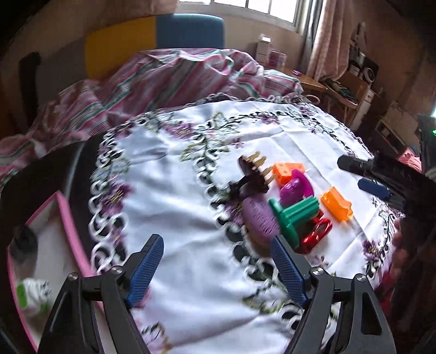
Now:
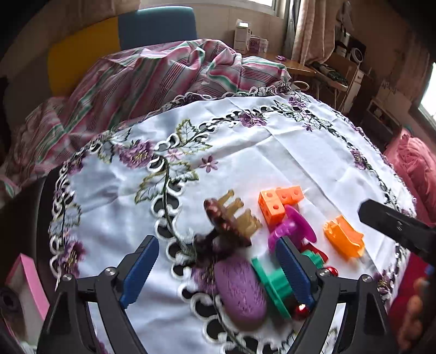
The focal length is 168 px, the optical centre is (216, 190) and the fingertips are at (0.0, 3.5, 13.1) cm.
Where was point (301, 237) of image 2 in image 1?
[303, 192]
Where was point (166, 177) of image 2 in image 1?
[205, 147]
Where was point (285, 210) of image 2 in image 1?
[292, 174]
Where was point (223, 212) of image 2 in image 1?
[253, 162]
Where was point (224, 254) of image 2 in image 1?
[249, 196]
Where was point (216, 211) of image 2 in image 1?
[247, 160]
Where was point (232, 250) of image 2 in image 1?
[254, 194]
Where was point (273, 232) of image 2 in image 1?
[283, 187]
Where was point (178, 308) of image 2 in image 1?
[211, 233]
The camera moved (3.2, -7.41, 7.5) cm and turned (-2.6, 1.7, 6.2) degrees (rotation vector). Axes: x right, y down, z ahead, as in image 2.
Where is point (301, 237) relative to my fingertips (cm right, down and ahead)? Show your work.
Same point in image 1: (303, 192)
Lens distortion: too large to triangulate
Estimated depth ≈ 15.8 cm
Right of the camera ≈ 9.1 cm
Down from the camera ≈ 5.0 cm
Offset = (right, down, depth) - fingertips = (9.1, 5.0, 15.8) - (0.0, 3.5, 13.1) = (9.1, 1.5, 2.7) cm
Would the fingertips close on that exact spot? no
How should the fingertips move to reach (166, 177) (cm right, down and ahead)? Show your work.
Same point in image 1: (205, 147)
Lens distortion: small
With the camera's turn undone = (205, 147) rotated by (2.6, -1.7, -6.2) degrees = (195, 140)
Disparity in y = 140 - 177 = -37 px
Pixels from centre = 140 - 190 = -50 px
Depth = (focal length × move down - pixels from centre × move ahead) / disparity = (168 × (-7.41) - (-50) × 7.5) / (-37) = (-1244.88 - (-375)) / (-37) = -869.88 / (-37) = 23.5 cm
Right of the camera ≈ -7.2 cm
Down from the camera ≈ -1.9 cm
Offset = (right, down, depth) - fingertips = (-7.2, -1.9, 23.5) - (0.0, 3.5, 13.1) = (-7.2, -5.4, 10.4) cm
Would the fingertips close on that exact spot? no
